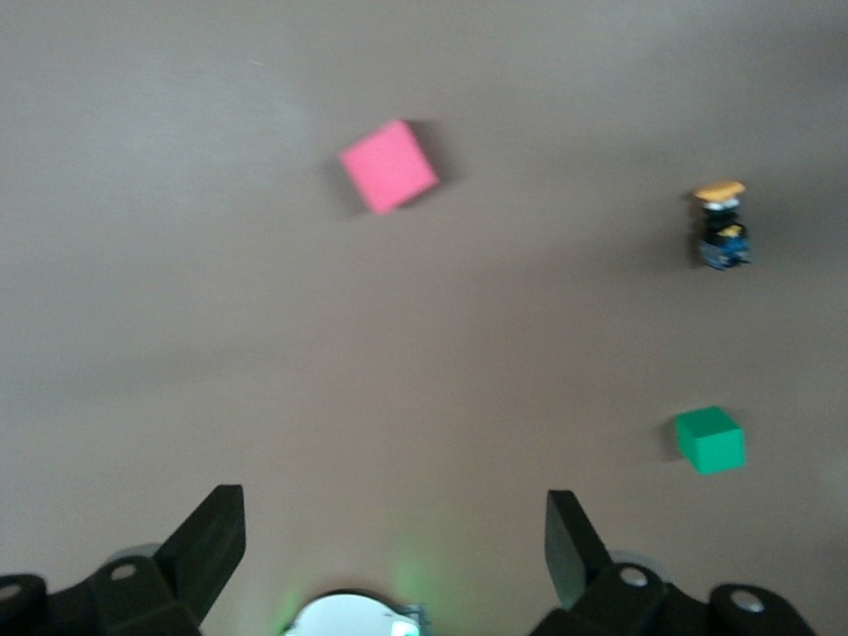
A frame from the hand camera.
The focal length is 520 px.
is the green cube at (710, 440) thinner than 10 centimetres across Yes
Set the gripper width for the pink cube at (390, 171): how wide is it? 6.4 centimetres
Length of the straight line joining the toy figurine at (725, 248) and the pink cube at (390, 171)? 32.5 centimetres
